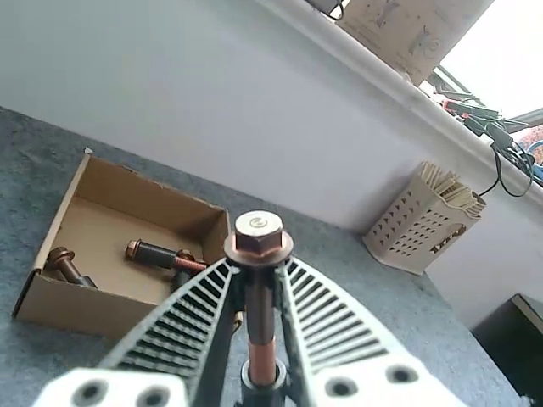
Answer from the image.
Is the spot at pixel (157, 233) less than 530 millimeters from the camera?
yes
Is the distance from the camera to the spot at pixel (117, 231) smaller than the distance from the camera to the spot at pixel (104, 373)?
no
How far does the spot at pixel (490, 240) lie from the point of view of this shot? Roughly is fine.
741 millimeters
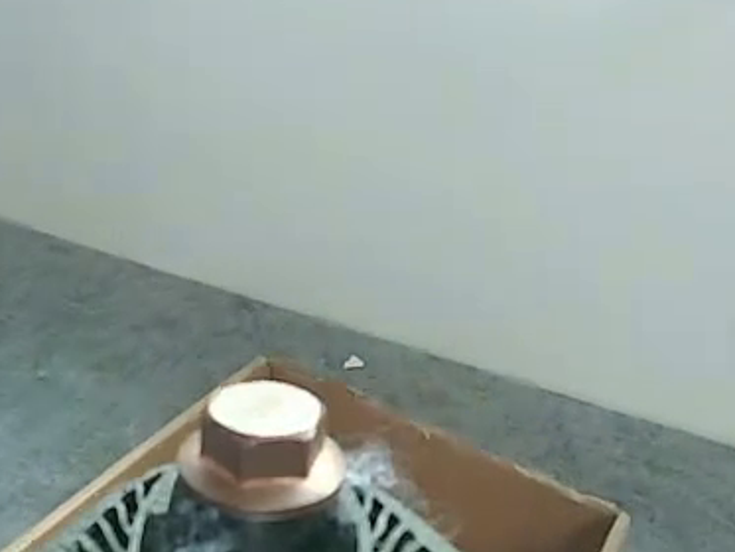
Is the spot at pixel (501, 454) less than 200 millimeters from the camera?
no
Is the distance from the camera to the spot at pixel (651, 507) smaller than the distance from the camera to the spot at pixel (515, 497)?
no
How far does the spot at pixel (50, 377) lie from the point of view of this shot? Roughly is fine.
414 millimeters
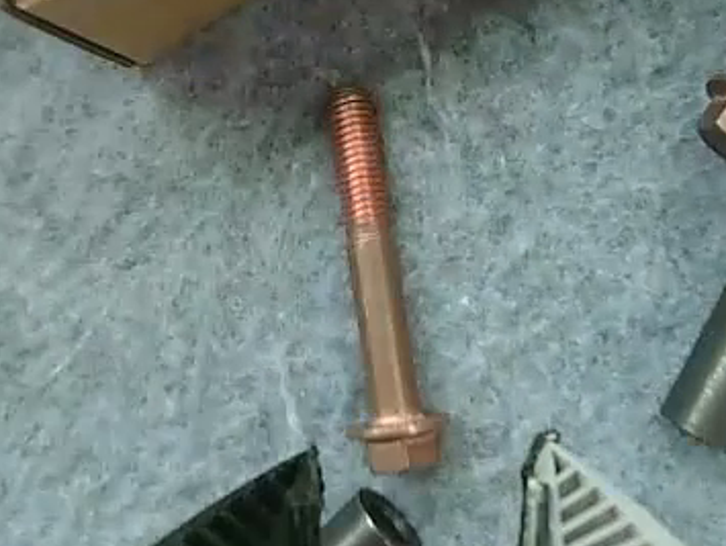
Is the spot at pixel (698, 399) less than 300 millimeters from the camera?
yes
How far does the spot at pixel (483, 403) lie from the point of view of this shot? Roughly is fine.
185 millimeters
